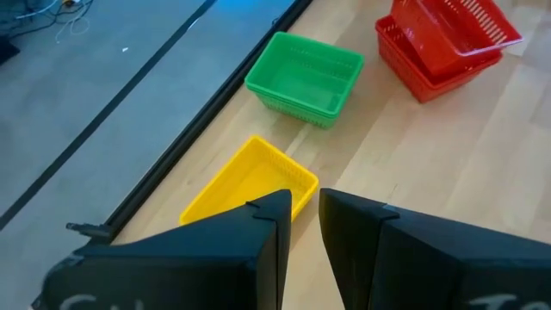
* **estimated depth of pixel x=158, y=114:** 1.55 m.
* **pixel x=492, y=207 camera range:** 0.37 m.
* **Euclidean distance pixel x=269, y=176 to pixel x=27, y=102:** 2.07 m.
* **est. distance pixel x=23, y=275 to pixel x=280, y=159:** 1.53 m.
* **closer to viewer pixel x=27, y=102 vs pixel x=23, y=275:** Pixel x=23, y=275.
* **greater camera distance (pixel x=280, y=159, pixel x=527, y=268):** Pixel x=280, y=159.
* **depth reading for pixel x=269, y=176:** 0.41 m.
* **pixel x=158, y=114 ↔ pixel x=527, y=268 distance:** 1.68 m.
